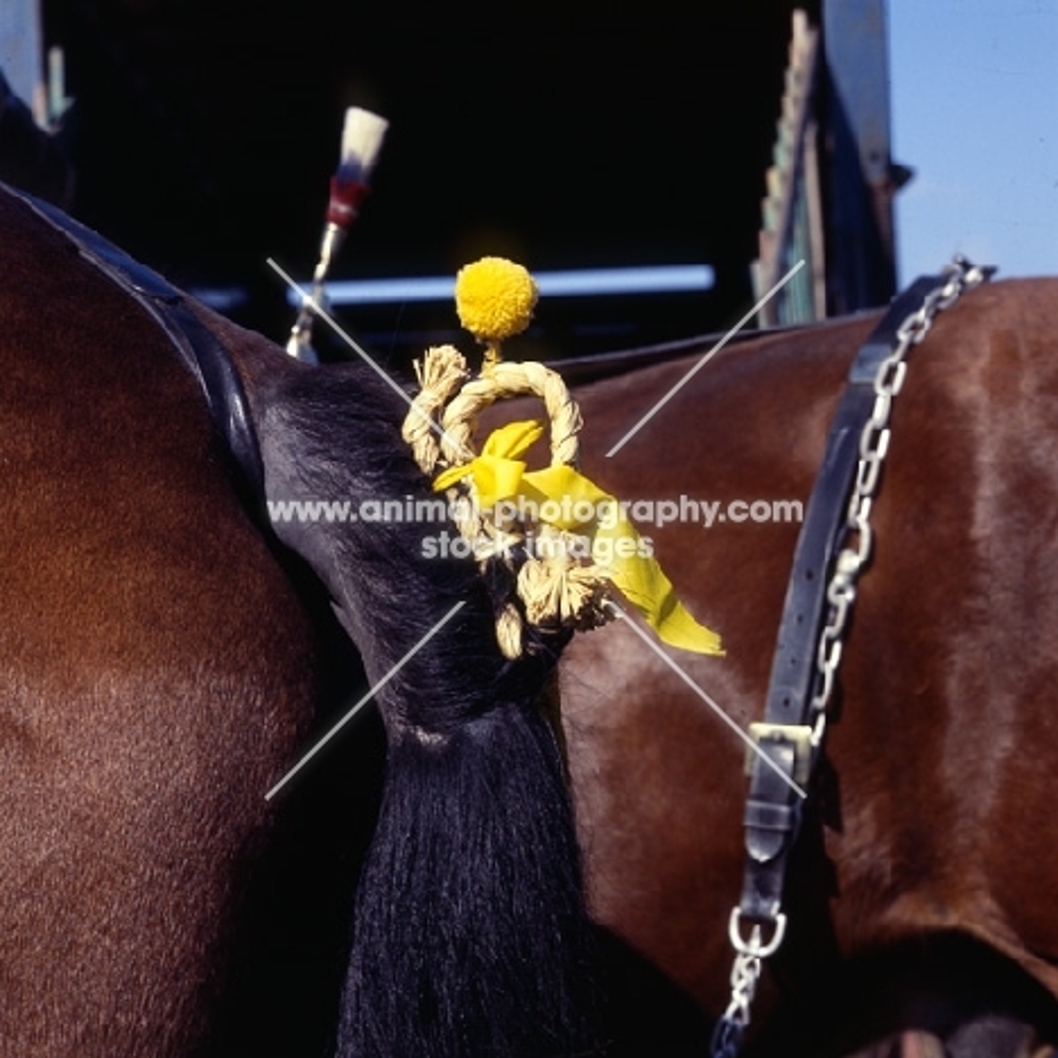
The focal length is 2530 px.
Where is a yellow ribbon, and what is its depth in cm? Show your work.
Location: (588, 523)
Edge pixels: (487, 444), (722, 649)
Span in pixels = √((722 − 487)² + (649 − 444)²) = 312 px
Real span ≈ 18.9 cm
Distance from the camera = focal length × real span ÷ span in pixels = 2530 × 18.9 ÷ 312 = 153.3 cm
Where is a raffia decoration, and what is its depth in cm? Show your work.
Location: (489, 539)
Edge pixels: (451, 347), (561, 627)
Span in pixels = √((561 − 451)² + (627 − 347)²) = 301 px
Real span ≈ 18.2 cm
Distance from the camera = focal length × real span ÷ span in pixels = 2530 × 18.2 ÷ 301 = 153.0 cm
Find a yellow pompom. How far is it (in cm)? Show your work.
Location: (496, 299)
Edge pixels: (491, 258), (498, 340)
Span in pixels = √((498 − 491)² + (340 − 258)²) = 82 px
Real span ≈ 5.0 cm
Distance from the camera = focal length × real span ÷ span in pixels = 2530 × 5.0 ÷ 82 = 154.3 cm
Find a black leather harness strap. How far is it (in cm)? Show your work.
Location: (808, 620)
Edge pixels: (749, 918), (916, 281)
Span in pixels = √((916 − 749)² + (918 − 281)²) = 659 px
Real span ≈ 50.2 cm
Distance from the camera = focal length × real span ÷ span in pixels = 2530 × 50.2 ÷ 659 = 192.7 cm
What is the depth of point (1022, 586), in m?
1.927
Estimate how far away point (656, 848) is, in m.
2.023
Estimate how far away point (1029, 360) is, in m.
1.979
